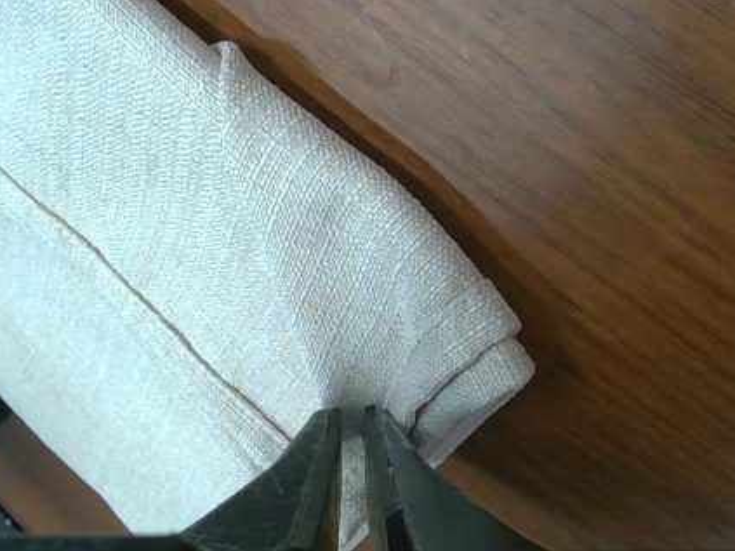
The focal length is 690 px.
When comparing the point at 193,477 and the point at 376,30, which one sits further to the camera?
the point at 193,477

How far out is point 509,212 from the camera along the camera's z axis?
0.391 feet

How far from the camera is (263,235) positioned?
0.460ft

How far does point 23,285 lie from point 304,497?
14.2 centimetres

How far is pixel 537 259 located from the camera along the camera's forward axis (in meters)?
0.12

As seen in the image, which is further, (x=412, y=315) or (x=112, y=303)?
(x=112, y=303)

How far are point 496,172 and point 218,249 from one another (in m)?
0.06

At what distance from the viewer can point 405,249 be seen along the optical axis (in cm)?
12.4

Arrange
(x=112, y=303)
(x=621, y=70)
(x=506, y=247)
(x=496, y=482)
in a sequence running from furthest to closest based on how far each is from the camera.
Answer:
(x=112, y=303), (x=496, y=482), (x=506, y=247), (x=621, y=70)

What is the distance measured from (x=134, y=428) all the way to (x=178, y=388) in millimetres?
31

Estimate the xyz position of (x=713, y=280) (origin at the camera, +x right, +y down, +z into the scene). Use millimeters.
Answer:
(53, 1, 105)

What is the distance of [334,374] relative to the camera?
0.468ft

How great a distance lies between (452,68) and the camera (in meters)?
0.12

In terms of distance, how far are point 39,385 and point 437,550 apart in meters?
0.18

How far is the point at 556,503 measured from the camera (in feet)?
0.45

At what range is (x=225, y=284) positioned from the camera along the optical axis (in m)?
0.15

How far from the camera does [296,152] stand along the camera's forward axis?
13.0 cm

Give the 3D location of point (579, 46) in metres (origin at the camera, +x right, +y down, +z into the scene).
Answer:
(0.031, -0.033, 0.104)

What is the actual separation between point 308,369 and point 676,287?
76mm

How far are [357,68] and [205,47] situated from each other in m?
0.03

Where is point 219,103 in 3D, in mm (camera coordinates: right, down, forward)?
(-28, -33, 134)

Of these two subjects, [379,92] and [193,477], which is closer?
[379,92]

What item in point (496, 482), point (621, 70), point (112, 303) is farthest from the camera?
point (112, 303)
